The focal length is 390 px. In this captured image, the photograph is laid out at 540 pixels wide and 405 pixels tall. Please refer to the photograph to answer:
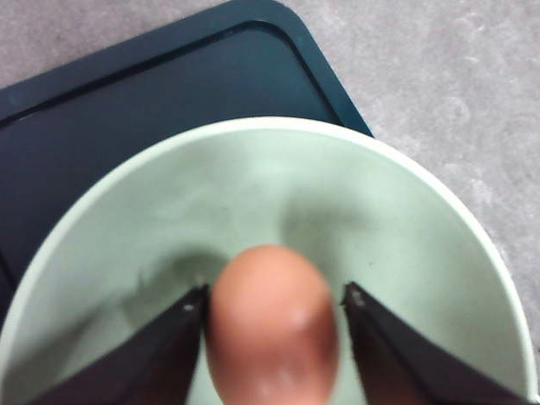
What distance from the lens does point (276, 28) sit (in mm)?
180

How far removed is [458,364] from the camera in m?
0.080

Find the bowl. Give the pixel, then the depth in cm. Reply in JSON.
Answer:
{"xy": [381, 218], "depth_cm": 12.9}

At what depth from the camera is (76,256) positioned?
4.13 inches

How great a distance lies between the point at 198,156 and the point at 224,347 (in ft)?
0.172

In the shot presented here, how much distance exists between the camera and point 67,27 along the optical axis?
0.573 feet

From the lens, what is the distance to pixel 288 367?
98 mm

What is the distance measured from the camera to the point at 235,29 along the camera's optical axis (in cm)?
17.8

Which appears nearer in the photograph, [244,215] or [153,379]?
[153,379]

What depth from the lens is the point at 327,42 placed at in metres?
0.190

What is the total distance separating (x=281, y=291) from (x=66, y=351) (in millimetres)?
60

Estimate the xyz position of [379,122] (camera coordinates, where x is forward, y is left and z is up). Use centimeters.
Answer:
(18.5, -5.2, 3.8)

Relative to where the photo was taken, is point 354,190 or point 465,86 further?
point 465,86

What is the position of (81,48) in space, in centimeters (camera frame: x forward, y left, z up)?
(17.3, 8.2, 6.7)

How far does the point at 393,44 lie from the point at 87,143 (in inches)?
5.89

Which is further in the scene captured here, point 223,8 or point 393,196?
point 223,8

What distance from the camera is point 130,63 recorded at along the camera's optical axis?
0.544ft

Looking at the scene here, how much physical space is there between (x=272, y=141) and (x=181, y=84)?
7.7 centimetres

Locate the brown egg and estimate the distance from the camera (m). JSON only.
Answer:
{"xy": [270, 326], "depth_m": 0.101}
